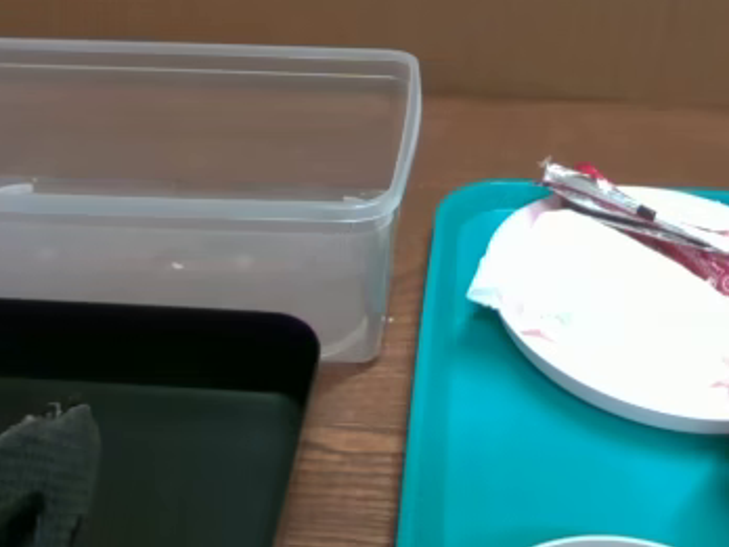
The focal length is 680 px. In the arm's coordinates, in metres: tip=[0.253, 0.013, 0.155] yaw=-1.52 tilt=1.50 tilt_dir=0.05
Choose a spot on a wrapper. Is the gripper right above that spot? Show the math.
Wrapper: at (667, 227)
Where the gripper would land: below the picture
Offset right in the picture ≈ 0.139 m
Offset up in the picture ≈ 0.254 m
Picture right, in the arm's axes = (cos(yaw), sin(yaw)) = (cos(-1.52), sin(-1.52)) = (0.051, -0.999)
Picture up, in the arm's axes = (-sin(yaw), cos(yaw)) = (0.999, 0.051)
Move = offset right * picture right + offset up * picture up = 0.139 * (0.051, -0.999) + 0.254 * (0.999, 0.051) = (0.261, -0.126) m
New position = tip + move = (0.253, 0.013) + (0.261, -0.126) = (0.514, -0.113) m
Length of the move = sqrt(0.261^2 + (-0.126)^2) = 0.290 m
Lined up (within 0.02 m)? 0.290 >= 0.02, so no
